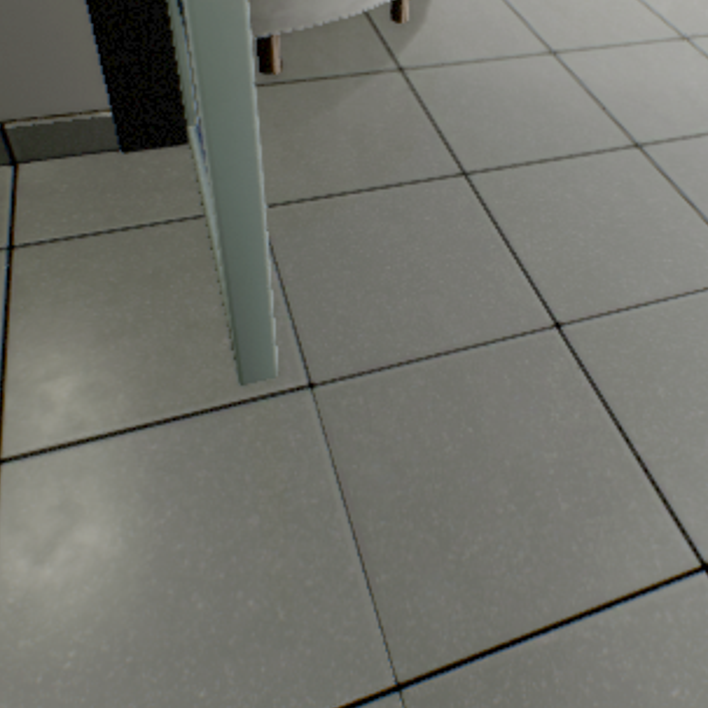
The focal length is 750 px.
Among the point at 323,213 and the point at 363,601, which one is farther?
the point at 323,213

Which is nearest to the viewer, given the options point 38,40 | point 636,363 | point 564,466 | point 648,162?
point 564,466

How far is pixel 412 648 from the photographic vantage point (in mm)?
1126

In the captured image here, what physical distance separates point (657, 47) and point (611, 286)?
3.74 ft

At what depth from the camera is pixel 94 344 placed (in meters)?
1.44

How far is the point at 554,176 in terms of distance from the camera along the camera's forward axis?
5.79 ft

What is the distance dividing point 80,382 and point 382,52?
1.30 meters

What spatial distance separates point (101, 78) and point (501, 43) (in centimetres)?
119

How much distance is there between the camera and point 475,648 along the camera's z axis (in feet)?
3.68

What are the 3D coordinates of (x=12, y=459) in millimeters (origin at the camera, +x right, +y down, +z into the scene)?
(-528, 147, 1307)

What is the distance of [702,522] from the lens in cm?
123

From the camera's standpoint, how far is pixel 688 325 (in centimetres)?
147

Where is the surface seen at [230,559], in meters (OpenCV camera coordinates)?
(-0.17, 0.29, 1.20)

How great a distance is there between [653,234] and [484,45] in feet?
2.97

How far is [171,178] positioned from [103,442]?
68 cm

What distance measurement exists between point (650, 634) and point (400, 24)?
1835 millimetres

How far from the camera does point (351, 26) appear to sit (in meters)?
2.21

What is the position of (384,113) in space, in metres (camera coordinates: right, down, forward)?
(0.08, -0.65, 1.92)

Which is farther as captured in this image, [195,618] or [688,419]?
[688,419]

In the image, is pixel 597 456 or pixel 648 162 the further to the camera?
pixel 648 162

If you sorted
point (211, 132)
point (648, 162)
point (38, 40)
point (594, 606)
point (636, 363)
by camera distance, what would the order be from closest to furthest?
point (211, 132), point (594, 606), point (636, 363), point (38, 40), point (648, 162)

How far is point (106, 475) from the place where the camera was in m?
1.29

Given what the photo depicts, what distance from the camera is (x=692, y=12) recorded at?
2.35 m
